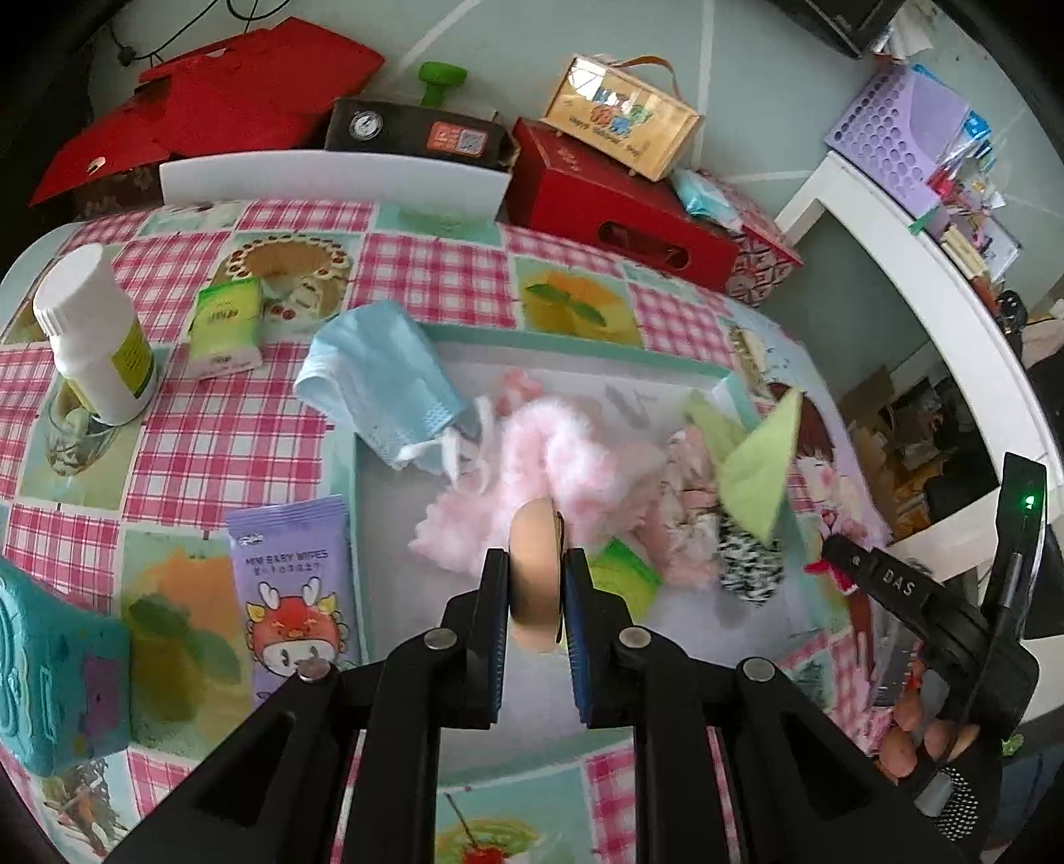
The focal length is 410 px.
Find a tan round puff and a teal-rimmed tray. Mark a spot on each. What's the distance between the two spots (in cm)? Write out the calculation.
Tan round puff: at (532, 532), depth ≈ 11.2 cm
Teal-rimmed tray: at (543, 343), depth ≈ 25.9 cm
Difference across the image ≈ 9.5 cm
Depth difference = 25.9 - 11.2 = 14.7 cm
Straight-line distance = √(difference across the image² + depth difference²) = √(9.5² + 14.7²) = 17.5 cm
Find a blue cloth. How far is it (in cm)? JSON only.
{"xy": [383, 386], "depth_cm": 17.9}
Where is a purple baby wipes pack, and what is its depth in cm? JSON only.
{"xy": [290, 585], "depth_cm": 15.2}
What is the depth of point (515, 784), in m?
0.152
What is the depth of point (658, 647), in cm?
7.3
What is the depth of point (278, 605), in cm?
14.6
